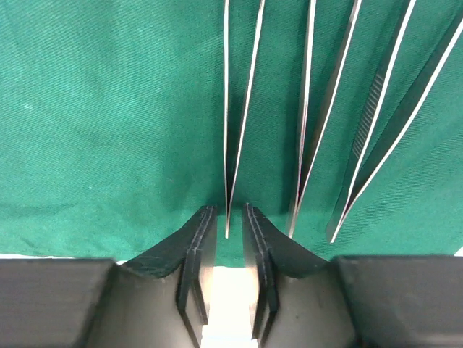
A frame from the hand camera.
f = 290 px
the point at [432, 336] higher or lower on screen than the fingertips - lower
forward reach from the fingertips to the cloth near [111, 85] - 14 millimeters
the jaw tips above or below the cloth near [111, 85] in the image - below
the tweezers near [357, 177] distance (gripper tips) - 67 millimeters
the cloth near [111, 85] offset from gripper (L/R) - 42 millimeters left
